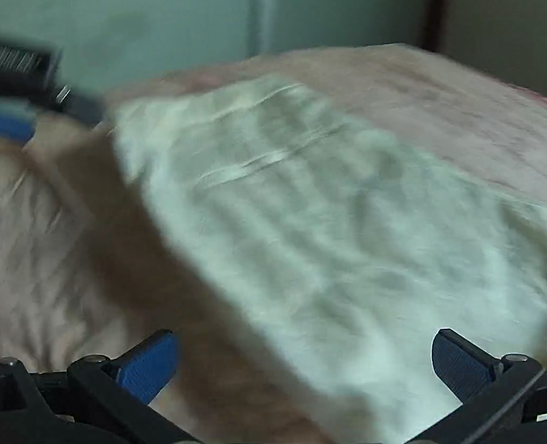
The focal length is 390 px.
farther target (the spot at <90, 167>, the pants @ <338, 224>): spot at <90, 167>
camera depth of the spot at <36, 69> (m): 0.173
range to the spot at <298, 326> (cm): 19.1
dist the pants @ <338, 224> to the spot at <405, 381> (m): 0.115
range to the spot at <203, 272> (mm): 198
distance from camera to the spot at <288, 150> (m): 0.310
